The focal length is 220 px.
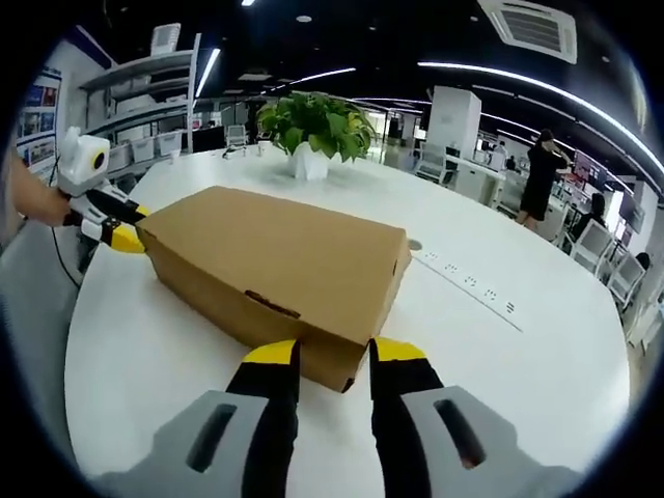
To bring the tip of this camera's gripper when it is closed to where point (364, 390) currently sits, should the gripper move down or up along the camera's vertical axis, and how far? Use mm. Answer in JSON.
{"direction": "down", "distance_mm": 72}

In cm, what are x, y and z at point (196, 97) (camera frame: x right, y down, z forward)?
(-406.2, -443.4, 444.5)

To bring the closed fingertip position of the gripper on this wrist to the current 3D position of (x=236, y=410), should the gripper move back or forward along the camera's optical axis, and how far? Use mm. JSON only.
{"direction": "back", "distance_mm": 77}

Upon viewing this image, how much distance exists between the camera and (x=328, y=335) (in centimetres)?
11.3

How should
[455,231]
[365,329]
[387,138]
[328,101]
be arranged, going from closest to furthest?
[365,329] < [455,231] < [328,101] < [387,138]

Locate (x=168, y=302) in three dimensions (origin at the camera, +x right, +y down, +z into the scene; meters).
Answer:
(-0.206, 0.072, 0.212)

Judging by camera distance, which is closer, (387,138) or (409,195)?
(409,195)

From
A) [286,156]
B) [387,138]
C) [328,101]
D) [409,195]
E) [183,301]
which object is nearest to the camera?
[183,301]

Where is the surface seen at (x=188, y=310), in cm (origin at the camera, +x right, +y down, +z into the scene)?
(-17.0, 7.7, 20.9)

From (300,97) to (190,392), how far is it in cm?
65.1

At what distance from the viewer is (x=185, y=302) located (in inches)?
8.54

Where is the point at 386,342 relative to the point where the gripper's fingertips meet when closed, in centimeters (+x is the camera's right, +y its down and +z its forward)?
(1.5, -0.8, -3.0)

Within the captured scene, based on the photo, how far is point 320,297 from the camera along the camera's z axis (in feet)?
0.434

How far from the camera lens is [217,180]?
2.169ft

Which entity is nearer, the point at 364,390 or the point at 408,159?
the point at 364,390

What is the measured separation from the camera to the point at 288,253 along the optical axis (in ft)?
0.553

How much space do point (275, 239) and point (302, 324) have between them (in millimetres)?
89

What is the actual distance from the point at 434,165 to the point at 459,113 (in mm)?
2692

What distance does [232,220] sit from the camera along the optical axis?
0.689 ft

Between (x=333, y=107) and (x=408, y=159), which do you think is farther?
(x=408, y=159)

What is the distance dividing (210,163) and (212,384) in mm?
1101

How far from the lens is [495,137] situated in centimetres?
441.0

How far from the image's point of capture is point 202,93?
4453mm

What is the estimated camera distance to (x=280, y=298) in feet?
0.419

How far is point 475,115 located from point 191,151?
19.398ft

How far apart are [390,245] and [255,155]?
1180 millimetres

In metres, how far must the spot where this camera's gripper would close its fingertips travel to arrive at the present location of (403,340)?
0.113
